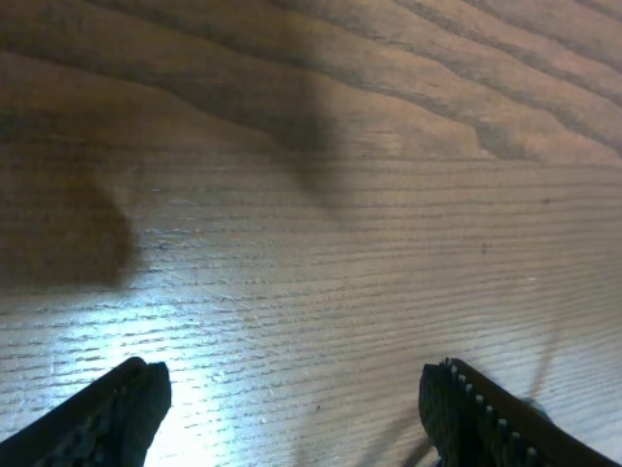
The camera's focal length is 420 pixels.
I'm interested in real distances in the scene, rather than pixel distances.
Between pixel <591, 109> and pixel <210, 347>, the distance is 18.4 centimeters.
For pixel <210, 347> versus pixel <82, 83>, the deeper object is pixel <210, 347>.
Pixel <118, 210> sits 10.7 centimeters from the camera.
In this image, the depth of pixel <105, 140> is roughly 10.2 centimeters.
